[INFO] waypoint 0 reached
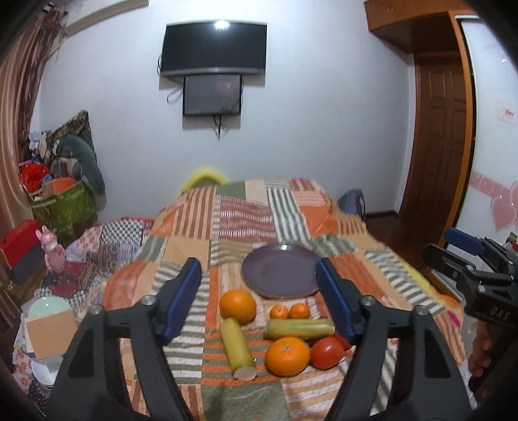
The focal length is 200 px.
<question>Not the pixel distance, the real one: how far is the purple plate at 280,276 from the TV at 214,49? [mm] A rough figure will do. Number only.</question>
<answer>1405</answer>
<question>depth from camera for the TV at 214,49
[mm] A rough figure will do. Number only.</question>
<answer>1002</answer>
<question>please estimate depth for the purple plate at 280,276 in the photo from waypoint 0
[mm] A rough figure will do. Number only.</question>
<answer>431</answer>
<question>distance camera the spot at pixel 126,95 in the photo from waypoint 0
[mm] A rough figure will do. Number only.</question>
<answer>1029</answer>
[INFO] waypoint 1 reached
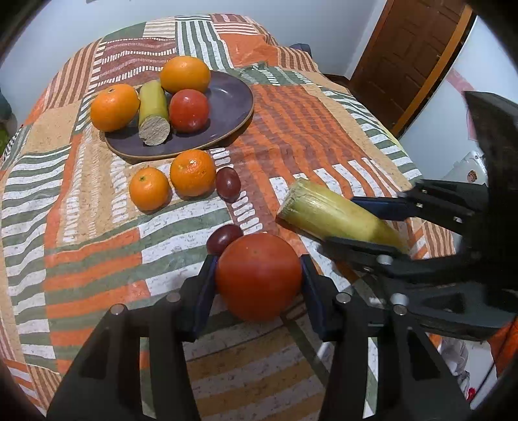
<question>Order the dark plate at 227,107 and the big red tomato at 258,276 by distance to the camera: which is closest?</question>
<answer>big red tomato</answer>
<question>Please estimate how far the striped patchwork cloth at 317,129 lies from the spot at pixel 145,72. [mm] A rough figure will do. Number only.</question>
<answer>326</answer>
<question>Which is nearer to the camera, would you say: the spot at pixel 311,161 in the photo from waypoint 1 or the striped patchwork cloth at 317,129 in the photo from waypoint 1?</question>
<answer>spot at pixel 311,161 in the photo from waypoint 1</answer>
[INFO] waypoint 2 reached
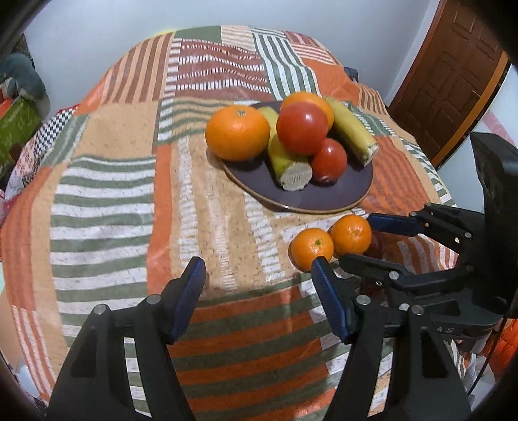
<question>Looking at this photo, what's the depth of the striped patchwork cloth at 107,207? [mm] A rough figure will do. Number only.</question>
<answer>159</answer>
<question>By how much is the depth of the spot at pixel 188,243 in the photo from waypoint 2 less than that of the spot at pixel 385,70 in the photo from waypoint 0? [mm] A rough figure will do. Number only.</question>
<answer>1177</answer>
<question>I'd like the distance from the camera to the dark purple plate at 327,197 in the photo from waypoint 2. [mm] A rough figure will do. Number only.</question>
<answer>198</answer>
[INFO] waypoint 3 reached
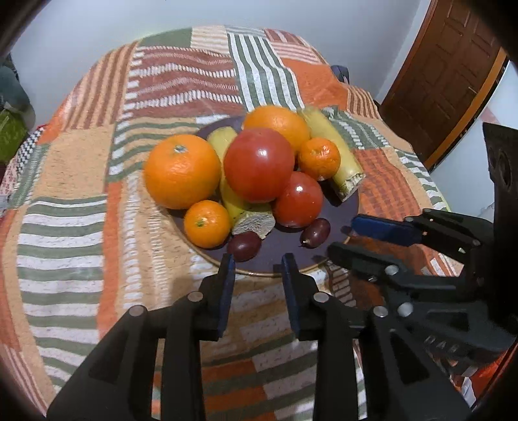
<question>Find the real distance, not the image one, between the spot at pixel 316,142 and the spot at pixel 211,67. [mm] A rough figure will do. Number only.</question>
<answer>277</answer>
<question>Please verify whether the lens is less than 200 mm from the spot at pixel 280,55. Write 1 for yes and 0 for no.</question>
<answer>0</answer>
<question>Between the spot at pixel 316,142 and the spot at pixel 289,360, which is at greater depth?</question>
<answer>spot at pixel 316,142</answer>
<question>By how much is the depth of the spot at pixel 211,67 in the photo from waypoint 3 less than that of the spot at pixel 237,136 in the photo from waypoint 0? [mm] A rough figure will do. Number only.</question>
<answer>1079</answer>
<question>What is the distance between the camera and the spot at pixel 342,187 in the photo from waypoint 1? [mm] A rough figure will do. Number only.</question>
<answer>176</answer>
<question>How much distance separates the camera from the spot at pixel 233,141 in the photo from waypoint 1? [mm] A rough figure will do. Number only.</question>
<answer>194</answer>
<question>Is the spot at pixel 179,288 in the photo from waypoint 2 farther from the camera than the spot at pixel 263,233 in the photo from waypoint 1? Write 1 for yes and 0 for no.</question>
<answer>0</answer>
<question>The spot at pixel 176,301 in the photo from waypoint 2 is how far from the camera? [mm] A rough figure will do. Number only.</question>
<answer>74</answer>
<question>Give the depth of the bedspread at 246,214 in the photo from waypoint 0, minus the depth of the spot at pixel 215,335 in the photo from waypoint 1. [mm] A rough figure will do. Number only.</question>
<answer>554</answer>
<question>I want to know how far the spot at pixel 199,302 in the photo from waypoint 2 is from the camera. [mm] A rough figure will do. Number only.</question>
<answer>138</answer>
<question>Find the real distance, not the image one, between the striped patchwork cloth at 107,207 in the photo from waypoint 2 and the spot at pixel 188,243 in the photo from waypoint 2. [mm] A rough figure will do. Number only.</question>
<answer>98</answer>
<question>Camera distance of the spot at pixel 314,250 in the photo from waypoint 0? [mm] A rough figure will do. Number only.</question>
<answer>525</answer>
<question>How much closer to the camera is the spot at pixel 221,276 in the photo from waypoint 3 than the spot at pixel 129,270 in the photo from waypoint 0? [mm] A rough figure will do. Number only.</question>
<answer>264</answer>
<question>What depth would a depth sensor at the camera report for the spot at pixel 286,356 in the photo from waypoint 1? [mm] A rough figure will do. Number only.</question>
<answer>92</answer>
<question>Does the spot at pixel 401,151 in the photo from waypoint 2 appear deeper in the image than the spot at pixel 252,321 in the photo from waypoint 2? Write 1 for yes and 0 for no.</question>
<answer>1</answer>
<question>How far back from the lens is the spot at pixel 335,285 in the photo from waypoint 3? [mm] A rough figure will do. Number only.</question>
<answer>146</answer>
